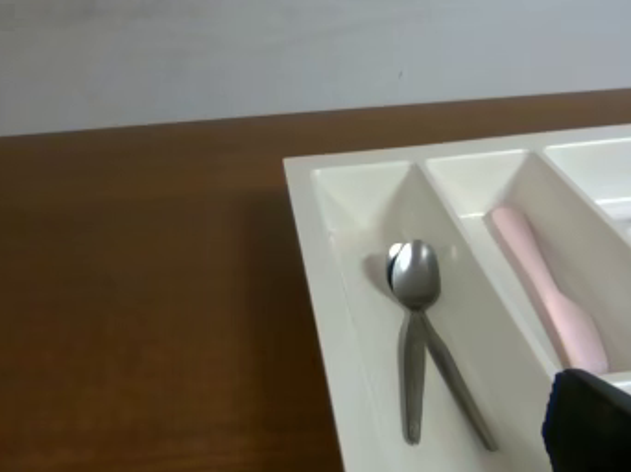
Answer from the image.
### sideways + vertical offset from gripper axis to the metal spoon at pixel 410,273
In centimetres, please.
8.6 cm to the right, 12.8 cm down

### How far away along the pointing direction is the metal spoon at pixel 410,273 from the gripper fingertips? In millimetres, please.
230 mm

